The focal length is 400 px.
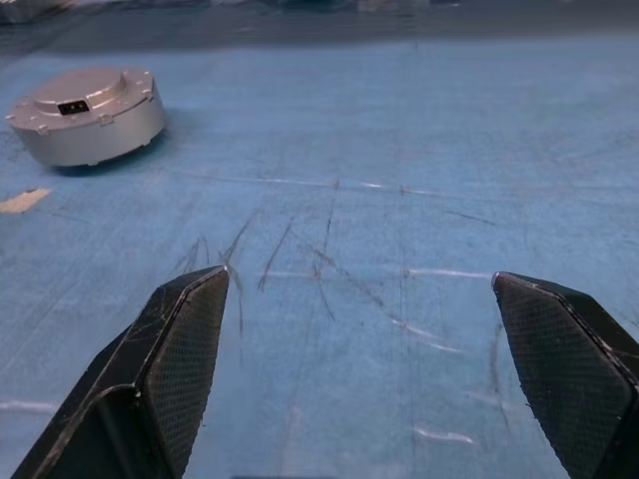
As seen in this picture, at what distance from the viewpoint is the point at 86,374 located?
6.2 centimetres

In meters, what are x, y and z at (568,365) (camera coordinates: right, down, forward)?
(0.047, 0.023, 0.073)

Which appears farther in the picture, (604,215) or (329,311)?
(604,215)

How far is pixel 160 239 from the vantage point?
206 mm

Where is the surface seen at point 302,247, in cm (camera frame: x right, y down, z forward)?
(-0.7, 0.3, 19.4)

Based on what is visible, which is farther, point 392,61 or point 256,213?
point 392,61

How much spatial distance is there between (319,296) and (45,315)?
0.404ft

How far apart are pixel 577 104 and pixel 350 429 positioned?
0.954 feet

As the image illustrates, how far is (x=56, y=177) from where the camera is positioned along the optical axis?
0.261 metres

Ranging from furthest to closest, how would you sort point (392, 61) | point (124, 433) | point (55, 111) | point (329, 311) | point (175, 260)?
point (392, 61), point (55, 111), point (175, 260), point (329, 311), point (124, 433)

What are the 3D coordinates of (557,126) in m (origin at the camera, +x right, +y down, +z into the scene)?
(0.165, -0.079, 0.266)

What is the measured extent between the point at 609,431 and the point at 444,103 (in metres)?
0.282

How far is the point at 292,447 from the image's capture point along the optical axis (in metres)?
0.126

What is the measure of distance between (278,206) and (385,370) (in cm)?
11.3

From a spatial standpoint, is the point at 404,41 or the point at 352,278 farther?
the point at 404,41

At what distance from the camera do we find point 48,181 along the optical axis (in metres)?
0.257

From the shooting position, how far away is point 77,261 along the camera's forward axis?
19.8 cm

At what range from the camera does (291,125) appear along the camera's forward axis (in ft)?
0.954

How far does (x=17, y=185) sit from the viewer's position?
256mm

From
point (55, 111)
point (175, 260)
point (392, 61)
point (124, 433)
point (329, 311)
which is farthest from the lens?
point (392, 61)

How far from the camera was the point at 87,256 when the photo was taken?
20.0 cm

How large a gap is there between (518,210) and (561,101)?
14.7 centimetres
